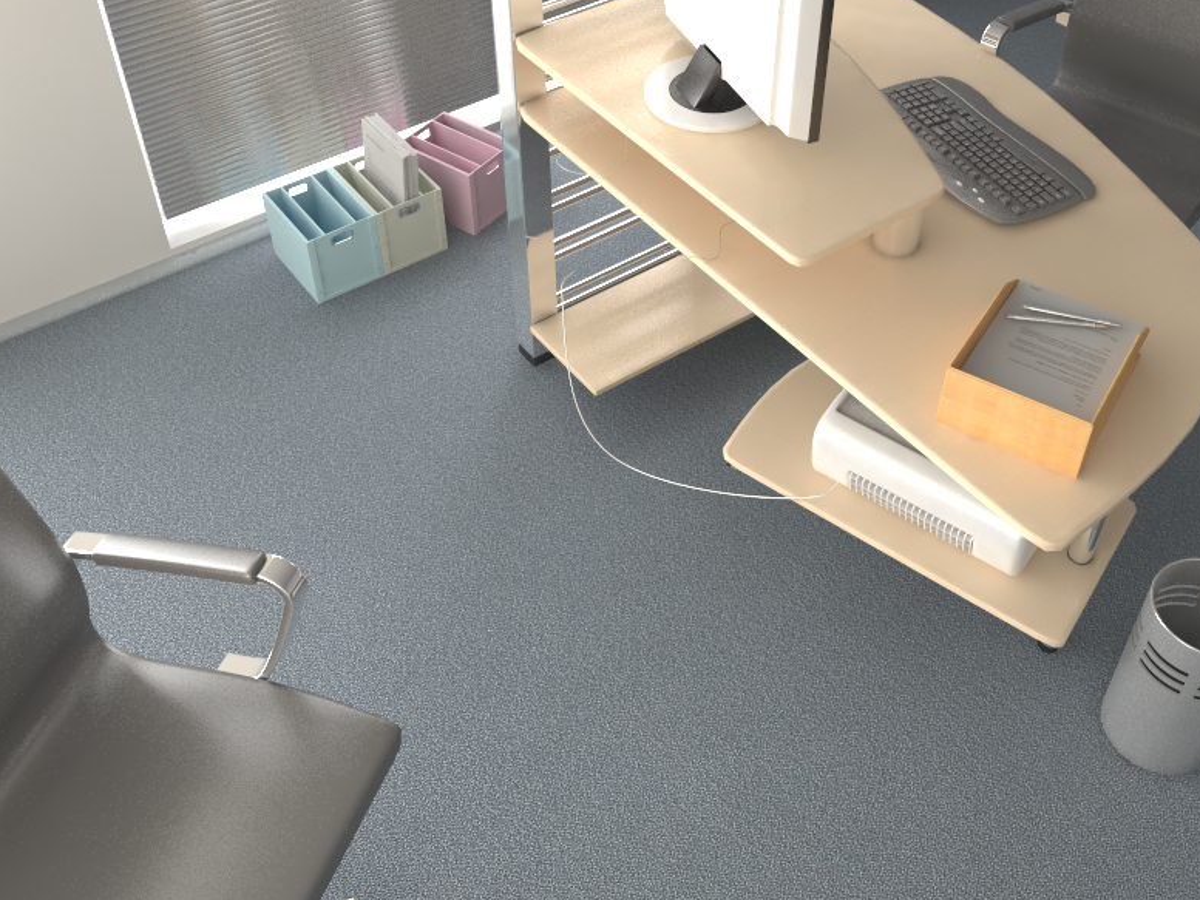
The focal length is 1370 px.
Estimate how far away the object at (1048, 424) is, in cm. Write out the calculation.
Opposite edges: (936, 411), (1111, 411)
Actual size ≈ 27.4 cm
Size in the image = 1111 - 936 = 175 px
Depth = focal length · actual size / size in the image = 1370 · 27.4 / 175 = 214.5 cm
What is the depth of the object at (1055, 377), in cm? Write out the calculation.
Opposite edges: (965, 340), (1115, 405)
Actual size ≈ 25.2 cm
Size in the image = √((1115 - 965)² + (405 - 340)²) = 163 px
Depth = focal length · actual size / size in the image = 1370 · 25.2 / 163 = 211.8 cm
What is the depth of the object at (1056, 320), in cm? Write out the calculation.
Opposite edges: (1011, 314), (1120, 327)
Actual size ≈ 17.4 cm
Size in the image = √((1120 - 1011)² + (327 - 314)²) = 110 px
Depth = focal length · actual size / size in the image = 1370 · 17.4 / 110 = 216.7 cm
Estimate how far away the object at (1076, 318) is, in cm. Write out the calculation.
Opposite edges: (1023, 308), (1121, 327)
Actual size ≈ 16.0 cm
Size in the image = √((1121 - 1023)² + (327 - 308)²) = 100 px
Depth = focal length · actual size / size in the image = 1370 · 16.0 / 100 = 219.2 cm
